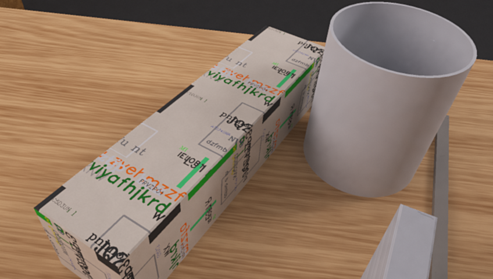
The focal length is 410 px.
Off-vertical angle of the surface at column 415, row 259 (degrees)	90°
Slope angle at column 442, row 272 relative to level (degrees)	0°
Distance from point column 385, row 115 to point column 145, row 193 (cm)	12.7 centimetres
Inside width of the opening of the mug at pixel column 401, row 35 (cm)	7.4 centimetres
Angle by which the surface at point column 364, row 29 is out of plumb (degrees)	0°
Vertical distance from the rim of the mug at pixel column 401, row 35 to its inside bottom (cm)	8.9 centimetres
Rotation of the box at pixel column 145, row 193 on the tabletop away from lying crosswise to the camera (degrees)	58°
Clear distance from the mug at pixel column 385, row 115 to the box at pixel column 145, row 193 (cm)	1.0 centimetres
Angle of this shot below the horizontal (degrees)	44°
